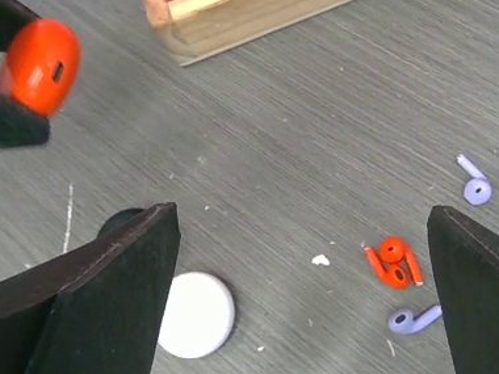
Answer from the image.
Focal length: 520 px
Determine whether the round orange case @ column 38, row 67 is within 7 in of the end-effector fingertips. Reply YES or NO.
YES

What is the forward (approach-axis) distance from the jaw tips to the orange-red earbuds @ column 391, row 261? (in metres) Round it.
about 0.06 m

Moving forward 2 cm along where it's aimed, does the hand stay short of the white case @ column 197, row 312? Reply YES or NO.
YES

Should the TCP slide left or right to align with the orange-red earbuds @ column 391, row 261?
right

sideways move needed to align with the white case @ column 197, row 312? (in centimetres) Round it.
left 6 cm

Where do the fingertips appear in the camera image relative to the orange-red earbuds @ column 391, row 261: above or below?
above

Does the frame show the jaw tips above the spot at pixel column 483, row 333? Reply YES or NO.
YES

